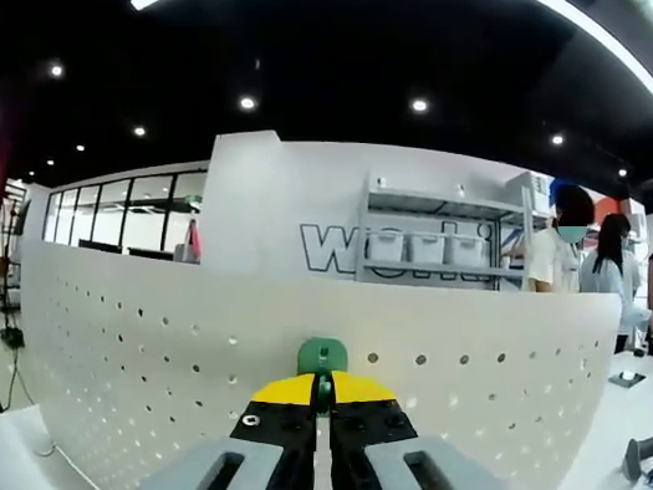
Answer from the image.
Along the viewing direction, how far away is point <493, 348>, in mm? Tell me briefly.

The distance from the camera to point <493, 348> is 119 mm.

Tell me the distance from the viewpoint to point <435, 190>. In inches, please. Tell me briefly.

From where the picture was taken, point <435, 190> is about 101.3 in away.

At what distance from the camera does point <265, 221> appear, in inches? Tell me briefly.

The depth of point <265, 221> is 100.9 in.

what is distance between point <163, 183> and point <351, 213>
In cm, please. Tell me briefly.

Taking depth into account, point <163, 183> and point <351, 213> are 300.5 cm apart.

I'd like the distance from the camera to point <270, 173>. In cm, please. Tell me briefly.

Looking through the camera, point <270, 173> is about 262.5 cm away.

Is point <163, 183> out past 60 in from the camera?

Yes

